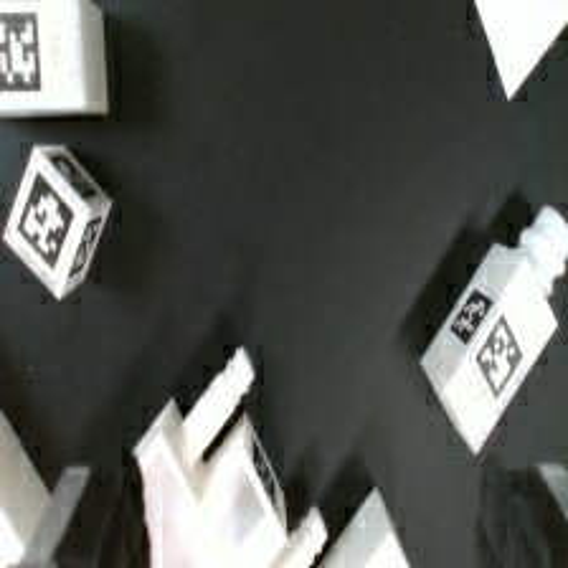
Give me the range from the camera to the surface at column 216, row 275.
[1] 94.2 cm
[2] 46.7 cm
[3] 23.1 cm
3
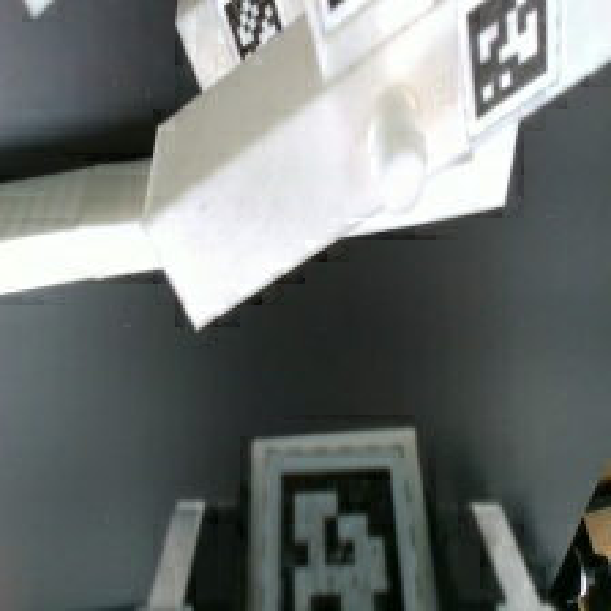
Give me the range from the camera to the surface at column 470, row 31.
[1] 7.6 cm
[2] 11.3 cm
2
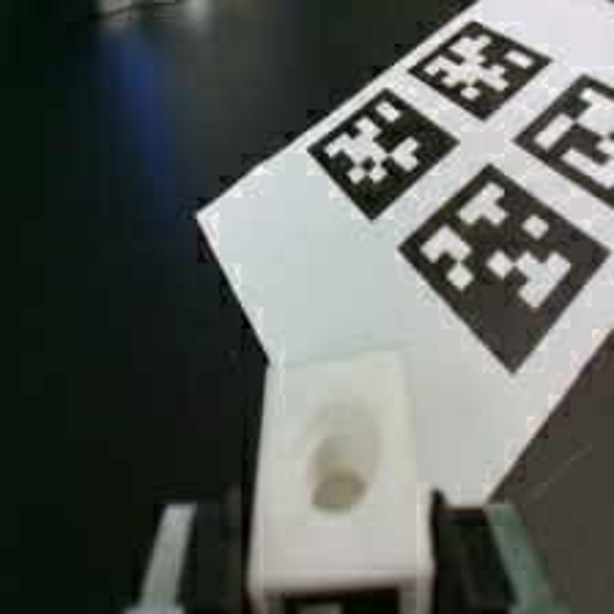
Give me the range from the camera to the surface at column 130, row 176.
[1] 97.6 cm
[2] 21.5 cm
[3] 45.7 cm
[4] 208.1 cm
2
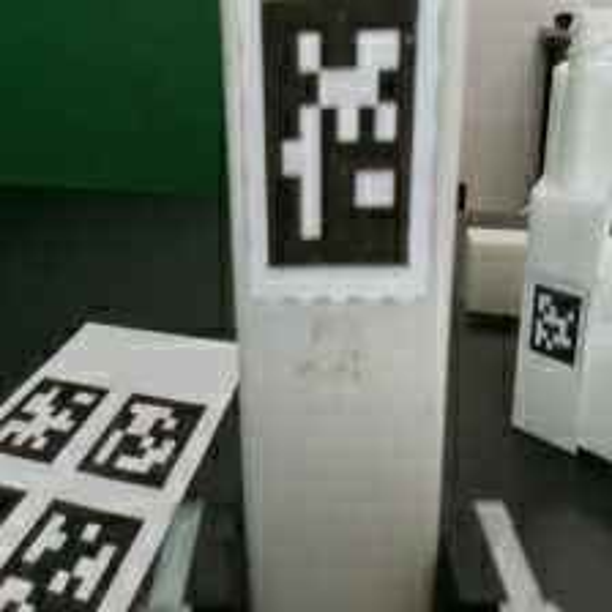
Give me the range from the camera to the surface at column 490, row 102.
[1] 569.7 cm
[2] 265.7 cm
[3] 834.1 cm
[4] 389.1 cm
2
